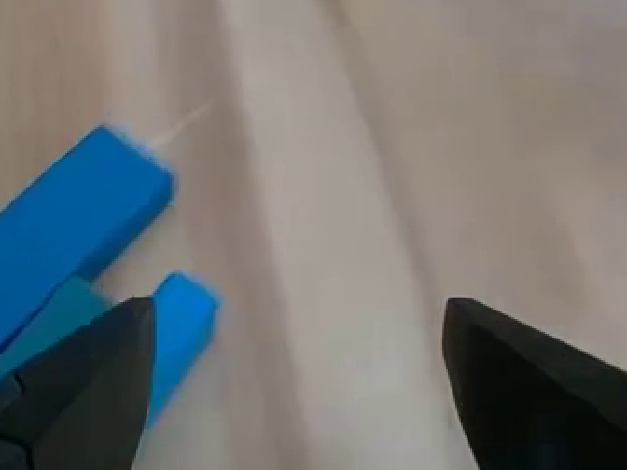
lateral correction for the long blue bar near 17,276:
left
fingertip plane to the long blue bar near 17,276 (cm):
5.1
